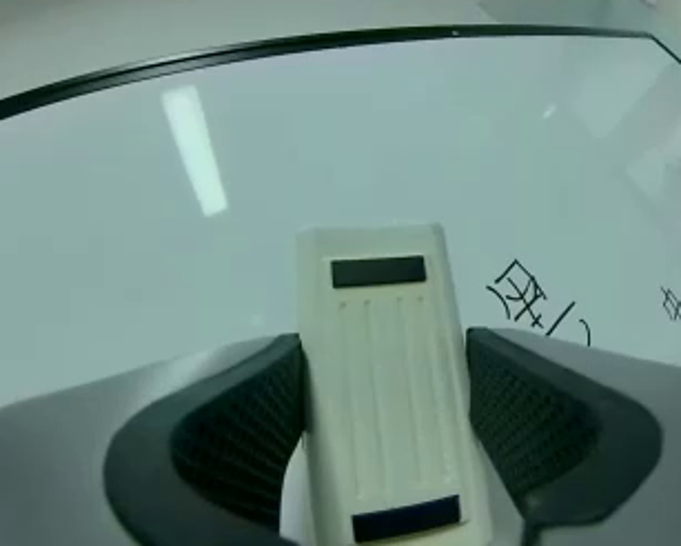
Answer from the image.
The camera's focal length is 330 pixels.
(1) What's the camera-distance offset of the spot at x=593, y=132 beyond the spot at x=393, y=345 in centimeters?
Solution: Along the optical axis, the spot at x=593, y=132 is offset behind the spot at x=393, y=345 by 11.6 centimeters.
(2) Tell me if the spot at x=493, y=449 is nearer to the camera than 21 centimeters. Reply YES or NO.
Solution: YES
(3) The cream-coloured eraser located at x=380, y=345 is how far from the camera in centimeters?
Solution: The camera sees the cream-coloured eraser located at x=380, y=345 at a depth of 10.6 centimeters.
